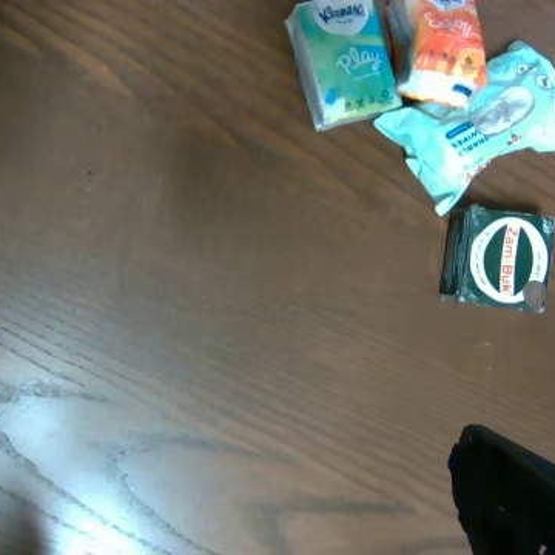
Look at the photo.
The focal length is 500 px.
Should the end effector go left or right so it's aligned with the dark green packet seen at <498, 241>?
right
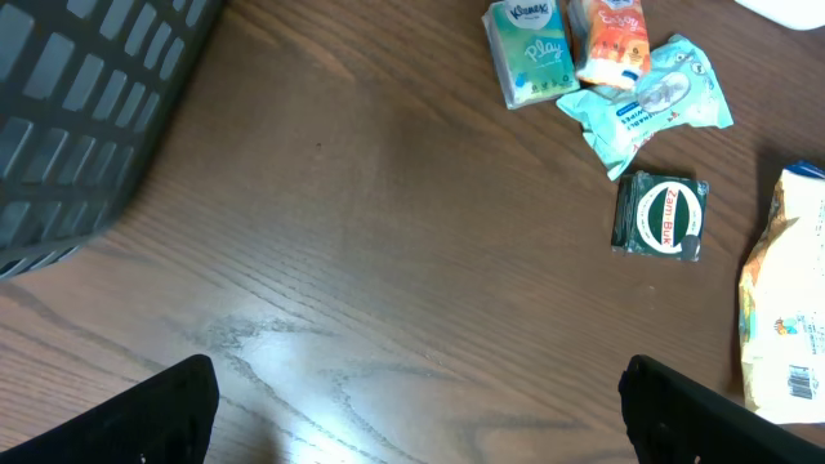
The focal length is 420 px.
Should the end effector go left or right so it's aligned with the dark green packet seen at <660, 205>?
right
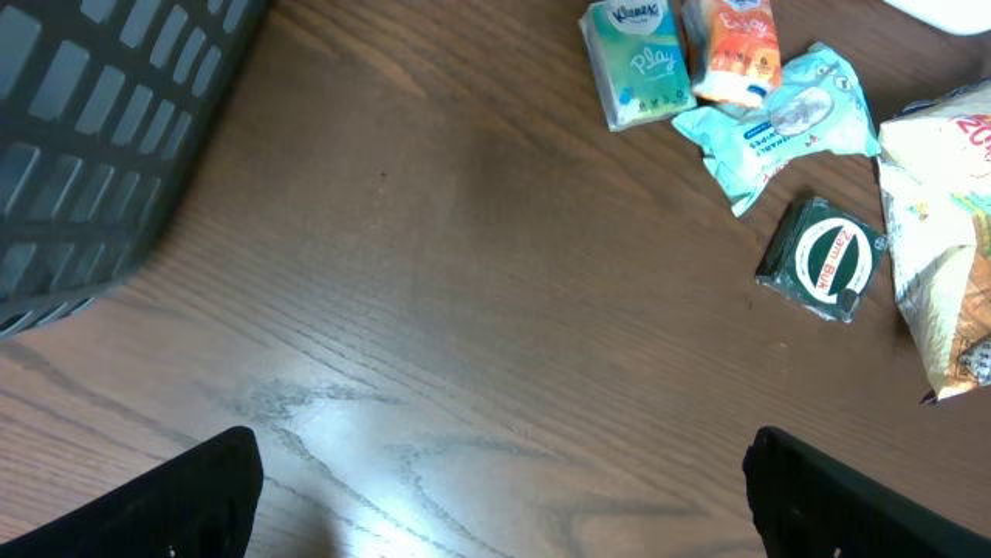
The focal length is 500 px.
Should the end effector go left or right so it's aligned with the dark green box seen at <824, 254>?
right
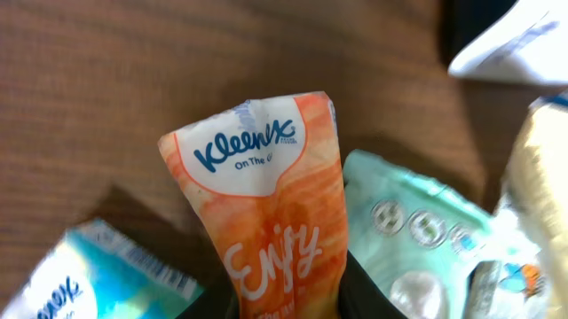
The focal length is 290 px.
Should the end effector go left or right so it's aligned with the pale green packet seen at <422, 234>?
right
